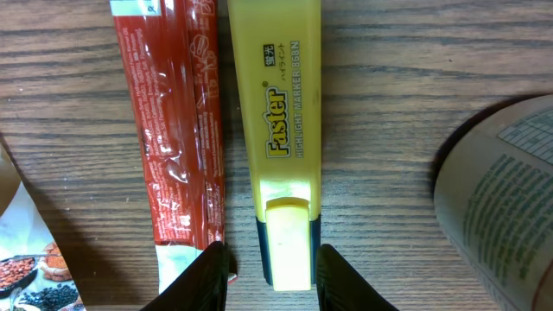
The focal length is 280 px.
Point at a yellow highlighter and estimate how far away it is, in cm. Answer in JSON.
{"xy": [275, 25], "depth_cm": 7.5}
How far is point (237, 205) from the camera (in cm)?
11.6
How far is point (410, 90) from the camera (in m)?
0.09
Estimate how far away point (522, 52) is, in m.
0.09
